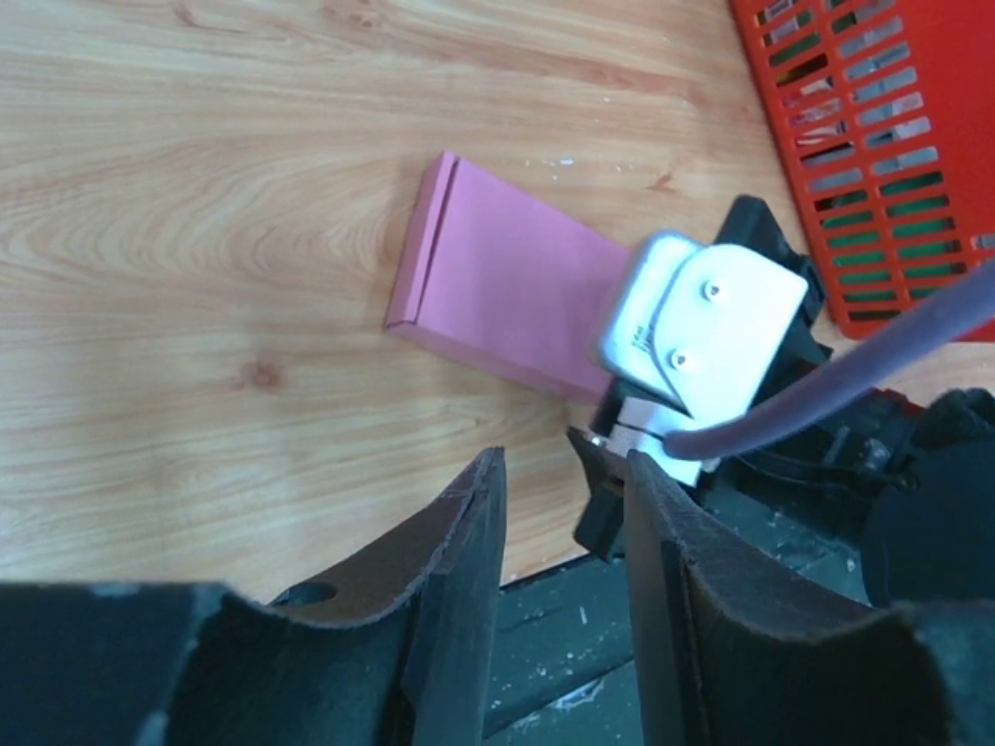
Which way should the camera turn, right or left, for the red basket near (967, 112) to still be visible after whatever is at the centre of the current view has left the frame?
Right.

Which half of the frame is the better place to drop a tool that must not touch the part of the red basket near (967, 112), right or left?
Left.

